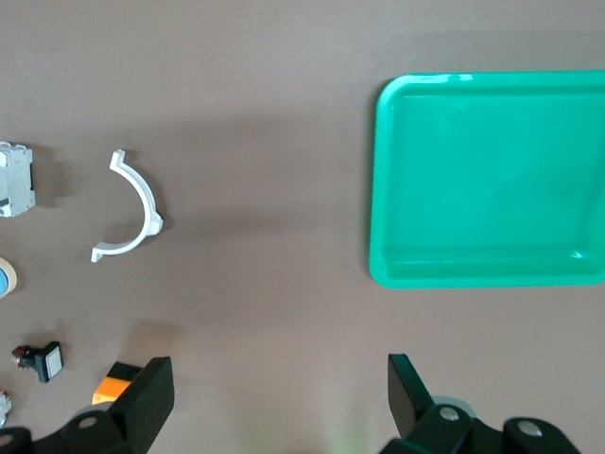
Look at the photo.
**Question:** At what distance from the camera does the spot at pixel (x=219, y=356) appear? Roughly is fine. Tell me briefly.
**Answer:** Depth: 55 cm.

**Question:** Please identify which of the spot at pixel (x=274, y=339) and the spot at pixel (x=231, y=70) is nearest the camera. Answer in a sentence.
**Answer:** The spot at pixel (x=231, y=70) is nearer the lens.

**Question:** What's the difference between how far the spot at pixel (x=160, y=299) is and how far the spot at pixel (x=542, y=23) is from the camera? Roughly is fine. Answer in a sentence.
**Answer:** Depth difference is 12 cm.

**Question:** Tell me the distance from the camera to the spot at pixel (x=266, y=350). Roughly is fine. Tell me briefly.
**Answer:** Roughly 55 cm from the viewpoint.

